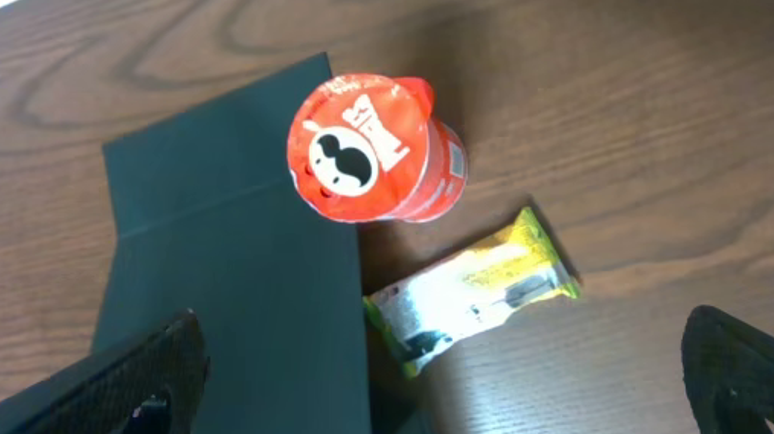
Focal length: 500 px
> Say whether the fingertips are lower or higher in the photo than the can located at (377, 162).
Lower.
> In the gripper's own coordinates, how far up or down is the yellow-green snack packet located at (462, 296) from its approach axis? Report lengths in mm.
down by 115
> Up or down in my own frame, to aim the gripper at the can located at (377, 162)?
down
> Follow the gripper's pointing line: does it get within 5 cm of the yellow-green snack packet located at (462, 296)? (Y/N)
N.
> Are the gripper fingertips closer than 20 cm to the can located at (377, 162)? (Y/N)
Y.
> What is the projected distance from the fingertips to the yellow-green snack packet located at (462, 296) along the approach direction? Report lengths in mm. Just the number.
156
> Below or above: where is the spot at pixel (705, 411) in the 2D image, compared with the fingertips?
Below.
